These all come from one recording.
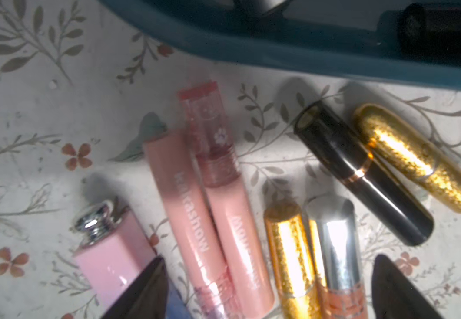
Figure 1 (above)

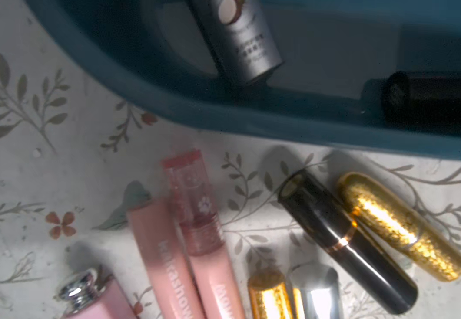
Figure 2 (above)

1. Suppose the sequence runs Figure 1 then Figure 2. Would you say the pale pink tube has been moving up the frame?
no
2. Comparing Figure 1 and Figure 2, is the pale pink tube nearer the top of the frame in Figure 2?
no
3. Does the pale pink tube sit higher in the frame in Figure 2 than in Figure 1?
no
